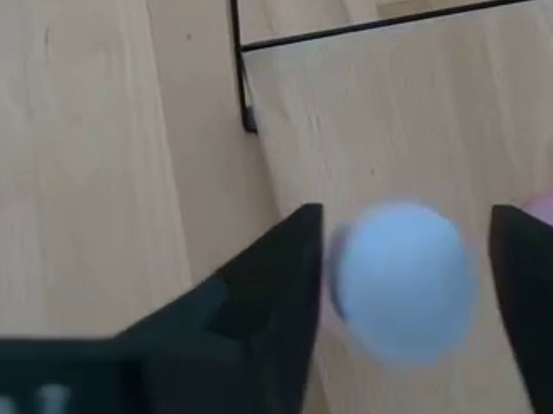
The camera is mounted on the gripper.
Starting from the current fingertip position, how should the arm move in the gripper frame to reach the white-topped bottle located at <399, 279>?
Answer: 2 millimeters left, 4 millimeters down, 10 millimeters back
